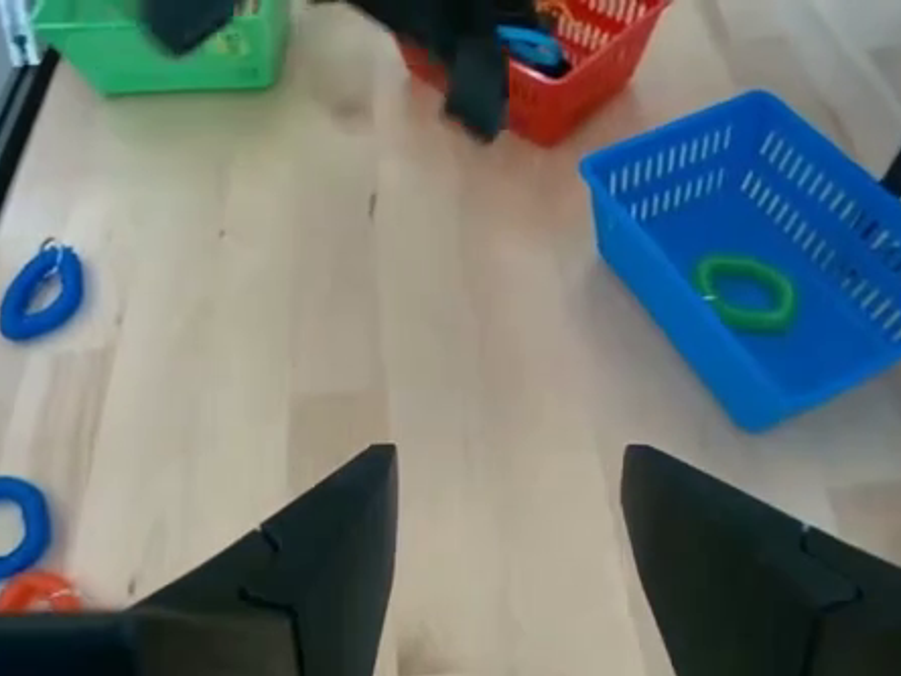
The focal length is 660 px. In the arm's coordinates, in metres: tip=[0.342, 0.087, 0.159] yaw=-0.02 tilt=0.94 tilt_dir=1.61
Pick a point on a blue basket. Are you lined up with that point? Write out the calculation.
Blue basket: at (733, 183)
Going straight down, the gripper lands at: (521, 653)
Error right in the image ≈ 0.129 m
Error up in the image ≈ 0.236 m
Image right, in the arm's axes = (cos(yaw), sin(yaw)) = (cos(-0.02), sin(-0.02)) = (1.000, -0.020)
Image up, in the arm's axes = (-sin(yaw), cos(yaw)) = (0.020, 1.000)
Move = error right × image right + error up × image up = 0.129 × (1.000, -0.020) + 0.236 × (0.020, 1.000) = (0.134, 0.233) m
New position = tip + move = (0.342, 0.087) + (0.134, 0.233) = (0.476, 0.320) m
Length of the move = √(0.134² + 0.233²) = 0.269 m
Lined up (within 0.02 m)? 0.269 ≥ 0.02, so no
